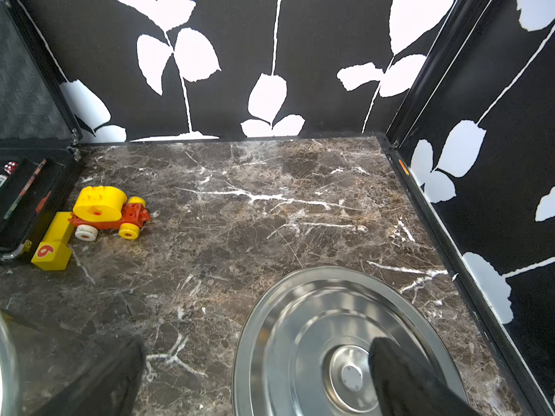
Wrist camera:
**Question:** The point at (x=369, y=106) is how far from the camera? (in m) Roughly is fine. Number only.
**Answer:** 0.53

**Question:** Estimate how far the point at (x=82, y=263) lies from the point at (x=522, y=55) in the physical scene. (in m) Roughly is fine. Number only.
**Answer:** 0.68

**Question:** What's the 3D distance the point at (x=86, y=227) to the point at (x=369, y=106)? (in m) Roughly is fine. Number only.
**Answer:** 0.58

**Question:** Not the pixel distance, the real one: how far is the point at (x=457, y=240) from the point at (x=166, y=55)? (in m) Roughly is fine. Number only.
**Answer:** 0.60

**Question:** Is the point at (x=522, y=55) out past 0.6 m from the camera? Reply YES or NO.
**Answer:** NO

